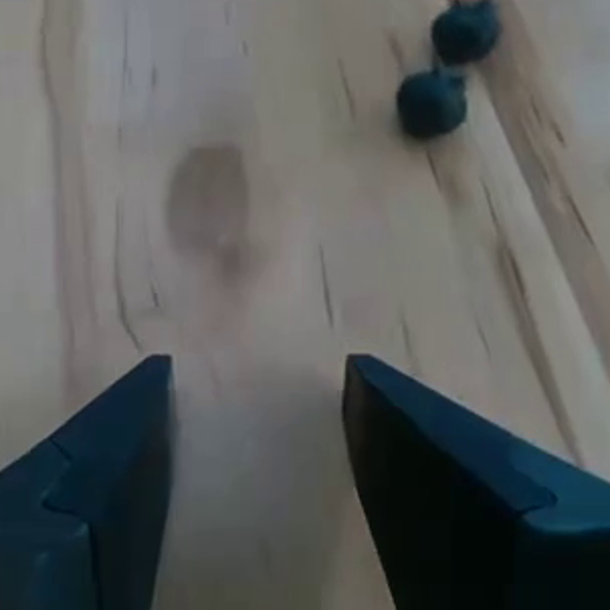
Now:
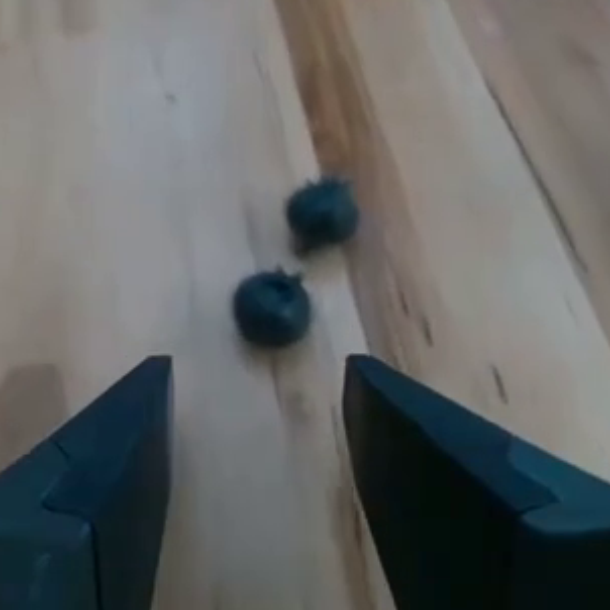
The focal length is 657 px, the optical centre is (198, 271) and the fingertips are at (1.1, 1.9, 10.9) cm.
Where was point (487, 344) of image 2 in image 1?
out of view
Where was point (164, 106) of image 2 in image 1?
out of view
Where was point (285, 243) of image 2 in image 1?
[431, 58]
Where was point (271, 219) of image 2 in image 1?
[417, 39]
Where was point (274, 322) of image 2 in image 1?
[437, 107]
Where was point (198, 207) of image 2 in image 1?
[344, 31]
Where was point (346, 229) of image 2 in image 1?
[489, 43]
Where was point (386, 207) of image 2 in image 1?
[512, 37]
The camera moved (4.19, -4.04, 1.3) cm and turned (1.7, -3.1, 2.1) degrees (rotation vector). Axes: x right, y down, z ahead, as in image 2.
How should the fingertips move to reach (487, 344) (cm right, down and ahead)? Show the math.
Same point in image 1: out of view, so can't triangulate
Depth ≈ 12.5 cm
Right of the camera = (x - centre x) · depth / focal length = (487 - 198) · 12.5 / 657 = 5.5 cm
Down from the camera = (y - centre y) · depth / focal length = (344 - 271) · 12.5 / 657 = 1.4 cm
Offset = (right, down, depth) - fingertips = (5.5, 1.4, 12.5) - (1.1, 1.9, 10.9) = (4.4, -0.5, 1.6) cm
Between the fingers? no
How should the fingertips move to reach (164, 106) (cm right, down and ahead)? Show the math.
Same point in image 1: out of view, so can't triangulate
Depth ≈ 16.1 cm
Right of the camera = (x - centre x) · depth / focal length = (164 - 198) · 16.1 / 657 = -0.8 cm
Down from the camera = (y - centre y) · depth / focal length = (106 - 271) · 16.1 / 657 = -4.0 cm
Offset = (right, down, depth) - fingertips = (-0.8, -4.0, 16.1) - (1.1, 1.9, 10.9) = (-1.9, -5.9, 5.2) cm
Between the fingers? no
